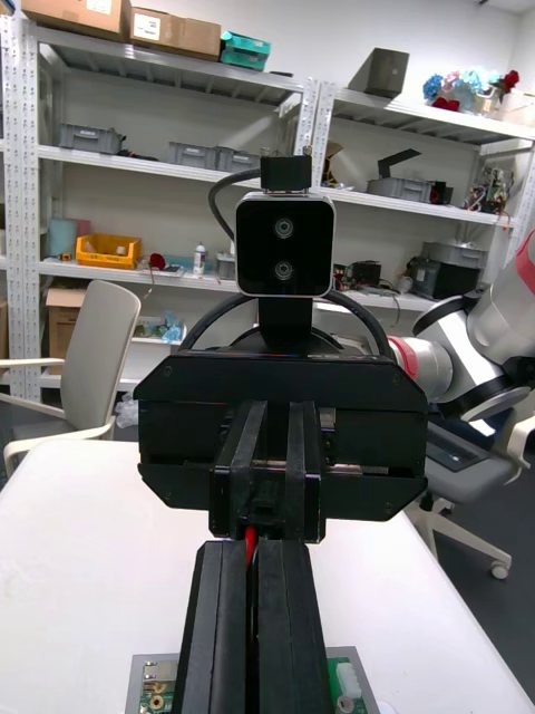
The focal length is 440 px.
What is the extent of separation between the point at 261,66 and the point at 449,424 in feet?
6.232

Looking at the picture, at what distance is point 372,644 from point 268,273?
0.557 m

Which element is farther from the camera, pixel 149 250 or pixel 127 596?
pixel 149 250

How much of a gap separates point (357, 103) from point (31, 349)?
2214 millimetres

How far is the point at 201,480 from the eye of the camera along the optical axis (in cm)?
18.7

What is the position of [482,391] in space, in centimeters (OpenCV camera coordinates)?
(19.7, 3.2, 39.3)

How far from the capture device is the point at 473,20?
104.71 inches

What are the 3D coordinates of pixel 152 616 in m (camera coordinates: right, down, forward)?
(-0.141, 0.331, 0.548)

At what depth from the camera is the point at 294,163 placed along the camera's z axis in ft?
0.648

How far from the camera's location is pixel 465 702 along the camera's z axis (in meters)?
0.502

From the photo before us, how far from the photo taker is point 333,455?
0.176 metres

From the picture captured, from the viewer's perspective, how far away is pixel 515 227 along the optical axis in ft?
8.818

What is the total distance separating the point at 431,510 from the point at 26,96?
8.284ft

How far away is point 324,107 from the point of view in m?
2.329

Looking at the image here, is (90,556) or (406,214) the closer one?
(90,556)

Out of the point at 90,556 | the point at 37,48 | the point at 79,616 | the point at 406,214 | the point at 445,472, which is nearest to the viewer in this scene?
the point at 79,616

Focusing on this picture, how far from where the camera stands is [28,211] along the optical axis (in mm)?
2140
